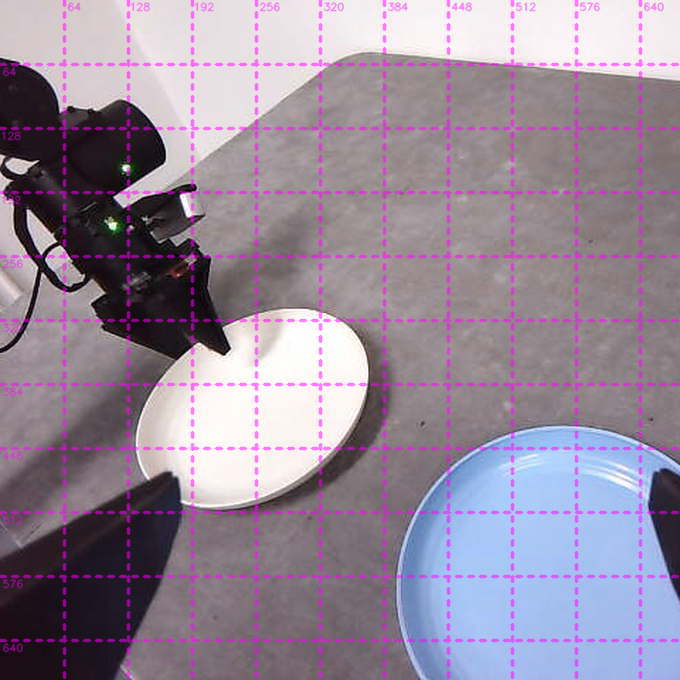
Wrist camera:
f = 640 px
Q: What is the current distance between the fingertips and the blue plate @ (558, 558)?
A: about 30.8 centimeters
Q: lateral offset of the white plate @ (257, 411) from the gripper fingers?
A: left: 13.4 centimeters
